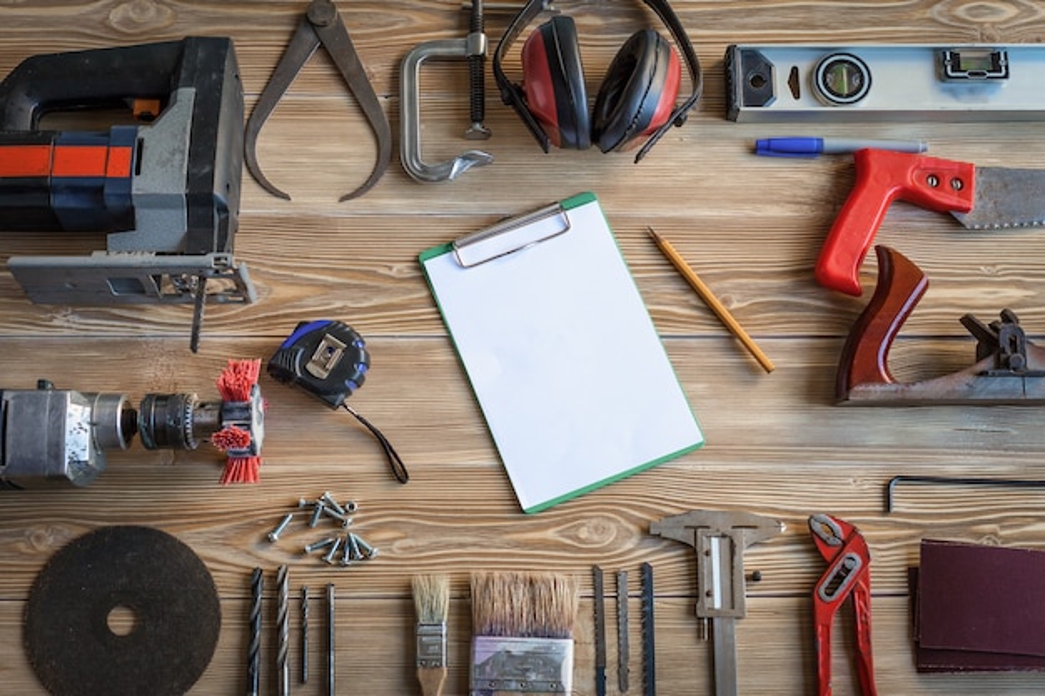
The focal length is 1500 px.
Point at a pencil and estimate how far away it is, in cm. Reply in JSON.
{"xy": [710, 299], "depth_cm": 126.0}
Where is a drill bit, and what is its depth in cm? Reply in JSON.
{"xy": [304, 635], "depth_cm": 120.7}
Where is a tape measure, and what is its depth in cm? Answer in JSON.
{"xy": [331, 373], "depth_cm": 121.0}
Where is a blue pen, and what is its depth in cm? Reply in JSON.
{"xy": [830, 146], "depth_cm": 128.1}
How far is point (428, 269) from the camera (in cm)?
126.5
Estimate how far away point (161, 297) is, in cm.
123.9
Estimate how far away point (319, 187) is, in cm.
128.4
